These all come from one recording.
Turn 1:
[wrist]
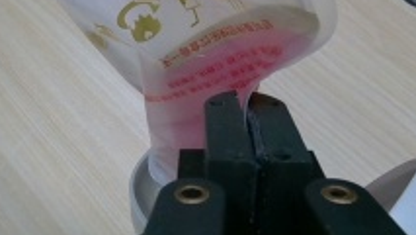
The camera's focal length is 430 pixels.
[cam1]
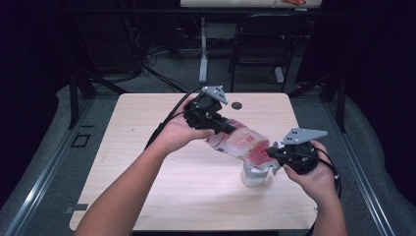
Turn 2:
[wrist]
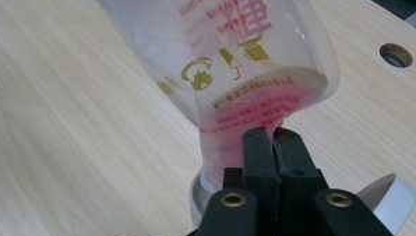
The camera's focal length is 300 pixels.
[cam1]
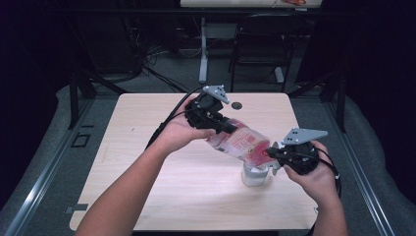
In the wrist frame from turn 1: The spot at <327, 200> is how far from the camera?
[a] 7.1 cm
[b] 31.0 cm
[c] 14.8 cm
a
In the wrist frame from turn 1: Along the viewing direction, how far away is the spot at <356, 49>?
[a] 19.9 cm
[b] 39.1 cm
b
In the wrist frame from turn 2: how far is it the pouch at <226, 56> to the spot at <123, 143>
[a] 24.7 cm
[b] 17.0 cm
a
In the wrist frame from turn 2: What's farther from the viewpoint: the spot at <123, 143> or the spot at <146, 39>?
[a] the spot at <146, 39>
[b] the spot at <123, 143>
b
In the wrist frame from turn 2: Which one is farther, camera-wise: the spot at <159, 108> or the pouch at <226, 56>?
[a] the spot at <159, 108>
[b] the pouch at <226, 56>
a
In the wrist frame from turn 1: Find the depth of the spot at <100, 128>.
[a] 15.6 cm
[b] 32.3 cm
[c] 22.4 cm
b
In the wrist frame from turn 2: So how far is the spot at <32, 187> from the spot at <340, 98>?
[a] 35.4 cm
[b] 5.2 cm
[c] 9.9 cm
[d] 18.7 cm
a
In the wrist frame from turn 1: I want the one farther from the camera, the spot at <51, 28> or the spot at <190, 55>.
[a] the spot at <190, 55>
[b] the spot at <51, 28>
b
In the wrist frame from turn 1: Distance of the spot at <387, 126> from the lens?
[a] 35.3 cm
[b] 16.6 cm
a
